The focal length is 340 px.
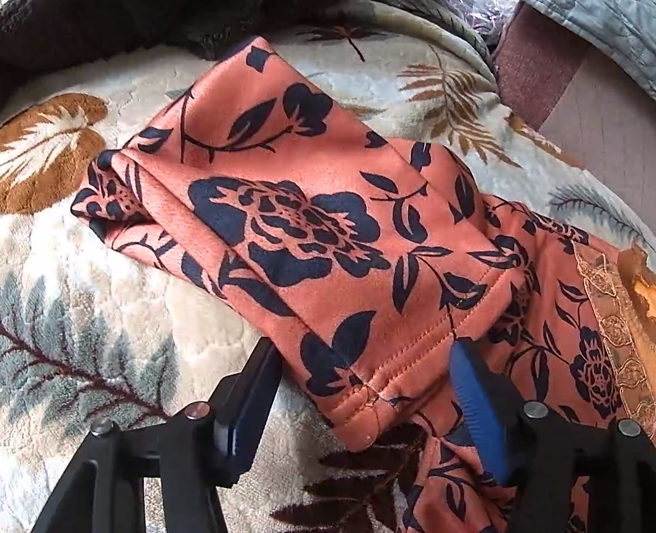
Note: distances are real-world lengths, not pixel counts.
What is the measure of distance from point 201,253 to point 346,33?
307 mm

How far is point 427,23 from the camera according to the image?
31.0 cm

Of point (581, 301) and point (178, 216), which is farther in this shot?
point (581, 301)

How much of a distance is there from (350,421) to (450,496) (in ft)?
0.214

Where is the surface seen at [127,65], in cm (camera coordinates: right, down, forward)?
(-17.6, -16.5, 21.6)

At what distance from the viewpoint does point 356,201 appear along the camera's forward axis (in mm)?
150

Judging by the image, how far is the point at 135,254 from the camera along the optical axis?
0.139 m

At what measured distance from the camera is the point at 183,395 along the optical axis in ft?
0.399

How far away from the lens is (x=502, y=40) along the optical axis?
36.6 centimetres

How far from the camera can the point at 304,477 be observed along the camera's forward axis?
118 mm

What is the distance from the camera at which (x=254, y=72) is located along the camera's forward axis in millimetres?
140

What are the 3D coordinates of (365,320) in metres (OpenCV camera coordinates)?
(0.013, 0.019, 0.118)

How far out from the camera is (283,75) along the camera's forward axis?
142mm

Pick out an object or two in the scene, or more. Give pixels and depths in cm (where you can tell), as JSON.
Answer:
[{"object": "cuff", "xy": [381, 374], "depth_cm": 11.8}, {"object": "grey quilted pillow", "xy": [643, 18]}, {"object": "leaf-patterned blanket", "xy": [59, 319]}, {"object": "mauve sheet", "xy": [615, 124], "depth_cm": 31.2}]

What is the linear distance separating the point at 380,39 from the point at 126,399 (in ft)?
1.245

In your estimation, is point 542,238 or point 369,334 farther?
point 542,238

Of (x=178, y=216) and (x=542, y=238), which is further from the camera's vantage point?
(x=542, y=238)

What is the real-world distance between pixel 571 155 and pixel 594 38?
0.185 meters
